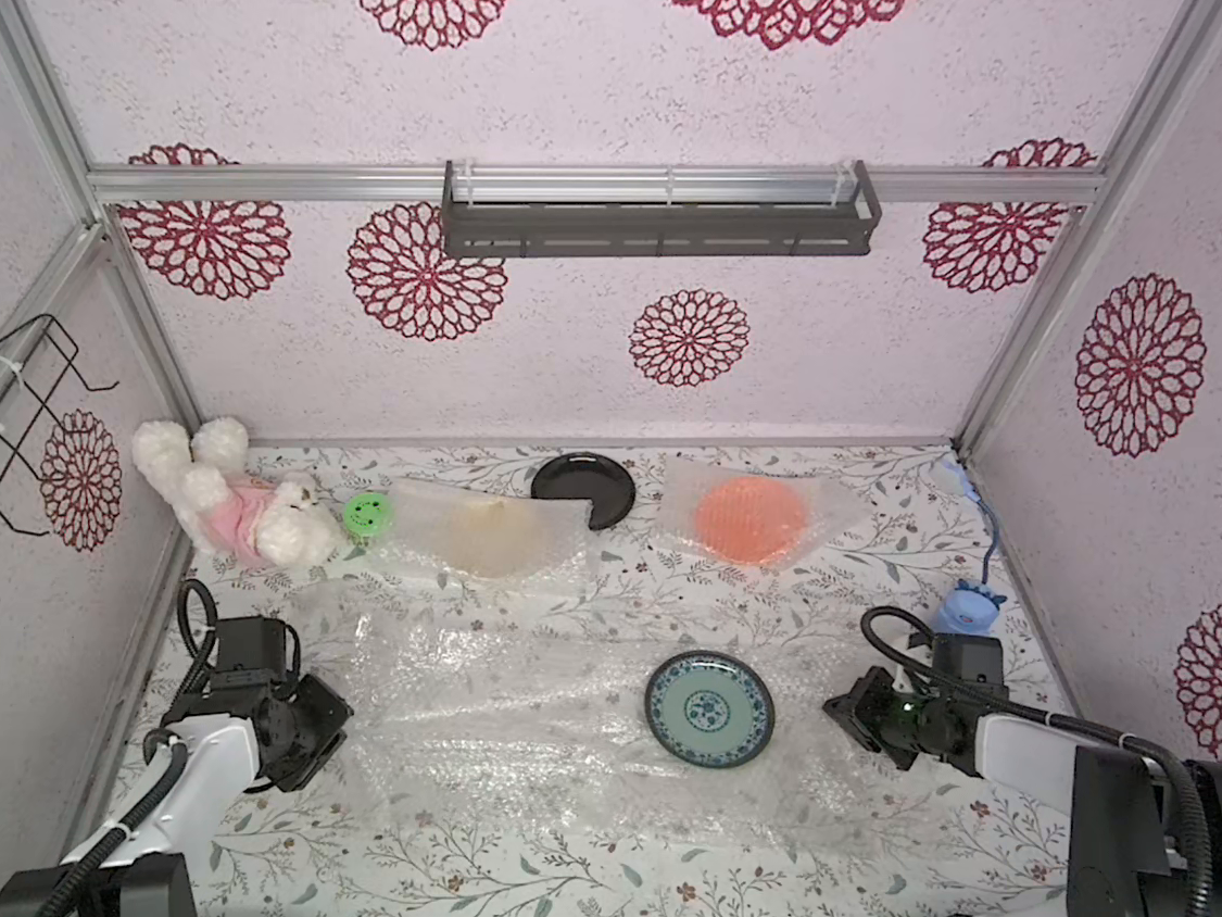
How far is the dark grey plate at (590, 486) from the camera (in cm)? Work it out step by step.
Actual size ≈ 14.1 cm
Endpoints: (546, 465), (634, 508)
Apparent size = sqrt((634 - 546)^2 + (508 - 465)^2) = 98 px
Focal length ≈ 810 px
Distance = focal length * actual size / apparent size = 810 * 14.1 / 98 = 116.5 cm
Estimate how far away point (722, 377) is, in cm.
120.0
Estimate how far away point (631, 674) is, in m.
0.97
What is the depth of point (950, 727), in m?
0.71
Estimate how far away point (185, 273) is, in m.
1.05
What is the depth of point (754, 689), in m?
0.96
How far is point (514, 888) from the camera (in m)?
0.83
